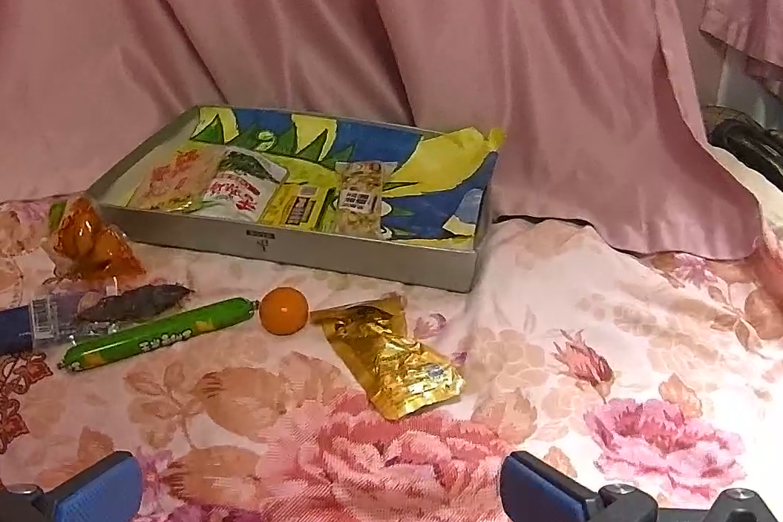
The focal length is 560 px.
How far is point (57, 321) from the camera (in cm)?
36.6
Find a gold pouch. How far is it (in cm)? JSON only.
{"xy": [392, 356], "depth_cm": 35.8}
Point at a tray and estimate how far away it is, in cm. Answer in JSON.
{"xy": [299, 249], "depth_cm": 43.0}
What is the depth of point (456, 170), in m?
0.563
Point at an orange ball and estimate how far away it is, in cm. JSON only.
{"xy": [283, 310], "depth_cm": 38.2}
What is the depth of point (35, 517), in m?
0.076
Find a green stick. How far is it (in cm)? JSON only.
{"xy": [159, 335], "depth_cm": 37.2}
